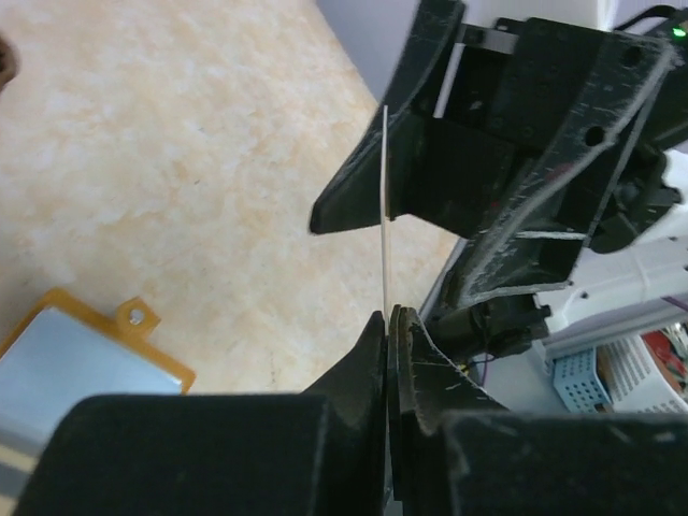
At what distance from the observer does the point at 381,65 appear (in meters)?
0.763

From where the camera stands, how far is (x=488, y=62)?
210 mm

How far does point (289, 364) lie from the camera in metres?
0.412

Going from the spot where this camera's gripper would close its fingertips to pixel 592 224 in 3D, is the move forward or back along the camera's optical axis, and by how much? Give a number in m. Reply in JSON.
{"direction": "forward", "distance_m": 0.034}

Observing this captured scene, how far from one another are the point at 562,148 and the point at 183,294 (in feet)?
0.961

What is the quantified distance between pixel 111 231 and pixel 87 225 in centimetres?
1.5

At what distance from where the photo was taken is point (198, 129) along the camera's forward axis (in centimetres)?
44.1

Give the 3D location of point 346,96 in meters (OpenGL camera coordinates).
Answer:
(0.005, 0.235, -0.679)

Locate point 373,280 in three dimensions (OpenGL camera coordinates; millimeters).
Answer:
(36, -26, -550)

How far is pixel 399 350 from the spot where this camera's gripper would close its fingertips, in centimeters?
3.9

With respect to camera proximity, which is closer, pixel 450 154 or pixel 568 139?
pixel 568 139

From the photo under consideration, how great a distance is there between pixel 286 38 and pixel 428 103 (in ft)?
1.586

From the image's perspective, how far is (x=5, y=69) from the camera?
0.249m

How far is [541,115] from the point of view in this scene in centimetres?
19.0

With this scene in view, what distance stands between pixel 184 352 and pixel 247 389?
0.059 m

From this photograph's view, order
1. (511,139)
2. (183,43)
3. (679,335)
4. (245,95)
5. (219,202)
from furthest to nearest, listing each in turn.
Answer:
(679,335) > (245,95) > (183,43) > (219,202) > (511,139)

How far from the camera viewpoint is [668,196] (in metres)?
0.294

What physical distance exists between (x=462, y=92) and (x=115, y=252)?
10.12 inches

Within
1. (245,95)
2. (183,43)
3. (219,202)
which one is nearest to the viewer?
(219,202)

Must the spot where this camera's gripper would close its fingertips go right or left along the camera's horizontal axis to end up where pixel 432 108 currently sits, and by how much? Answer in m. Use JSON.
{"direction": "right", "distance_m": 0.024}

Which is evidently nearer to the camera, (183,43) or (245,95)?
(183,43)

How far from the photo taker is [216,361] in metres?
0.362

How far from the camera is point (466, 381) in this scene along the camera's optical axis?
0.090 m

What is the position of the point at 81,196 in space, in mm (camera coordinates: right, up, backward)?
(-178, 42, -337)

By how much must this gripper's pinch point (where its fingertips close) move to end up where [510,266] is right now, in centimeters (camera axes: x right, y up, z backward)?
(4.8, 1.6, -2.7)

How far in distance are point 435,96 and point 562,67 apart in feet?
0.178
